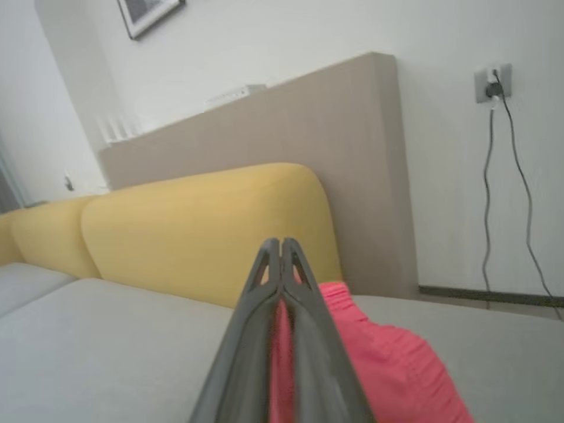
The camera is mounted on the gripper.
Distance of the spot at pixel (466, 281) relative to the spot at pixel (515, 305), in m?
0.17 m
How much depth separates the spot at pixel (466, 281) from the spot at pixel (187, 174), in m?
0.19 m
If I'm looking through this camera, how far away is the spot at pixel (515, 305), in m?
0.98 m
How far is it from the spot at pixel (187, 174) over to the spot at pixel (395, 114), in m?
0.85 m
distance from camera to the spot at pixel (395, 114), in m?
0.89 m
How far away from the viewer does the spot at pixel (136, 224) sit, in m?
1.02 m
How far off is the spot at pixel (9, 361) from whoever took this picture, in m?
0.74 m
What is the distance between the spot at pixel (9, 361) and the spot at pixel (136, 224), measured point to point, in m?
0.52 m
